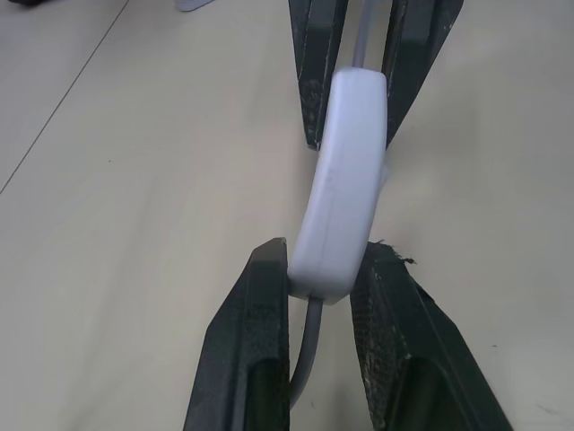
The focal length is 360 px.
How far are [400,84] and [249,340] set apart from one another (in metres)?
0.075

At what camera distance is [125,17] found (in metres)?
0.302

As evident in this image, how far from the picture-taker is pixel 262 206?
170 mm

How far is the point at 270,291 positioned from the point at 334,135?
3.5cm

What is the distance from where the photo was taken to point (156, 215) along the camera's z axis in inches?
7.36

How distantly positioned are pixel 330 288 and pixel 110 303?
0.137m

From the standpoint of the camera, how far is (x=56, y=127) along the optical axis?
0.842 ft

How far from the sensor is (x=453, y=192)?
0.145 m

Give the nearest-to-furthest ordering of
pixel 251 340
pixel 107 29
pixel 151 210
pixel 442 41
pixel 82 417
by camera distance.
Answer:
pixel 251 340, pixel 442 41, pixel 82 417, pixel 151 210, pixel 107 29

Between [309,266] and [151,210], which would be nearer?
[309,266]

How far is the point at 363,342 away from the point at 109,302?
0.137m

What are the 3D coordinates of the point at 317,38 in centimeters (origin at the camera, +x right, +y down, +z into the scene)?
(0.8, -4.8, 9.4)

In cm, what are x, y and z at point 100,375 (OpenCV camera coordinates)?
(-8.1, 7.0, 15.3)

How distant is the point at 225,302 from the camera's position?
70mm

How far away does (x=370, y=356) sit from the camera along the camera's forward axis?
7.4cm

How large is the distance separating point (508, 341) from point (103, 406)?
15.8 centimetres

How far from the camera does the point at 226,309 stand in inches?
2.68

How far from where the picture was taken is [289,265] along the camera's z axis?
0.075m

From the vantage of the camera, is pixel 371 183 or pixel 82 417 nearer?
pixel 371 183

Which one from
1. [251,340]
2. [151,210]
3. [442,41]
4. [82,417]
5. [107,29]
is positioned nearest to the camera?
[251,340]

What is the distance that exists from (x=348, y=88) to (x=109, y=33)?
0.995ft

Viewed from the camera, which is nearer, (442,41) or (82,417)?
(442,41)

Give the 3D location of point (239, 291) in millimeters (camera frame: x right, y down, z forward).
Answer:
(-10, 15, 71)
